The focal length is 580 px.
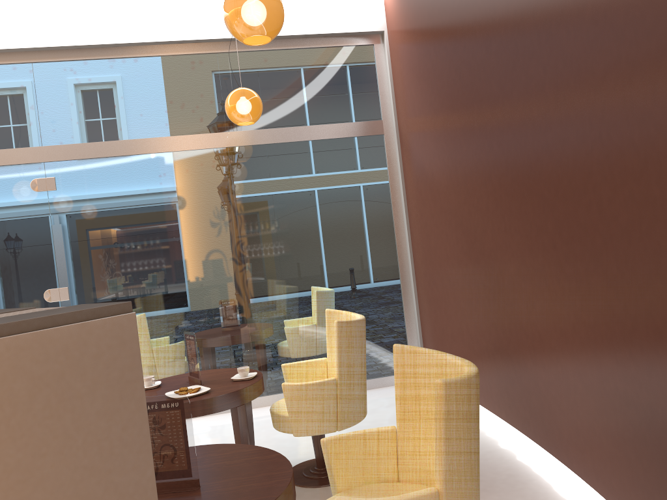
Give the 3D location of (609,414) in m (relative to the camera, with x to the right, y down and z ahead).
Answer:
(1.26, 0.75, 2.64)

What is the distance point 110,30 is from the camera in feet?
17.1

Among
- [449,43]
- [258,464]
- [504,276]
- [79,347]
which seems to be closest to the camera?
[79,347]

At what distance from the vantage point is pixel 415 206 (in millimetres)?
5473

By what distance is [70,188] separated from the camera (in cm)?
523

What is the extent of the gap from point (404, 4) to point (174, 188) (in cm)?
267

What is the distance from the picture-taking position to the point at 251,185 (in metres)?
5.52

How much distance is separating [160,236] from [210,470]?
352 centimetres

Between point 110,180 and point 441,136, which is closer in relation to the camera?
point 441,136

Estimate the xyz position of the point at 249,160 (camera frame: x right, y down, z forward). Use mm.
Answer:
(-800, -856, 5522)

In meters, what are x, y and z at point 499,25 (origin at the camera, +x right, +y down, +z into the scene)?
(0.98, -1.32, 3.40)

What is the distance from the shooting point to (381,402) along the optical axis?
17.1ft

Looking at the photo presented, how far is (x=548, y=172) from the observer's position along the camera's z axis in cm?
300

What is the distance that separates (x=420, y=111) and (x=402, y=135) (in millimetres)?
580

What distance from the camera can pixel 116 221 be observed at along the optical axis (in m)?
5.30

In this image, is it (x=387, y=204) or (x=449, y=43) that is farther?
(x=387, y=204)

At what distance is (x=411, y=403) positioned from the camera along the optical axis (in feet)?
7.85

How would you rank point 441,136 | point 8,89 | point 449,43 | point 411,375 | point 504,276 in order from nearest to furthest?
point 411,375 < point 504,276 < point 449,43 < point 441,136 < point 8,89

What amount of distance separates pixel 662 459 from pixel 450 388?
106 centimetres

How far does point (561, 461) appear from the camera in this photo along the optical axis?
3.25 meters

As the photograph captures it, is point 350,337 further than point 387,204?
No

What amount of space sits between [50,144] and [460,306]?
3.88 meters

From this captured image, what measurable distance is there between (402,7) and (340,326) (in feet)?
10.6
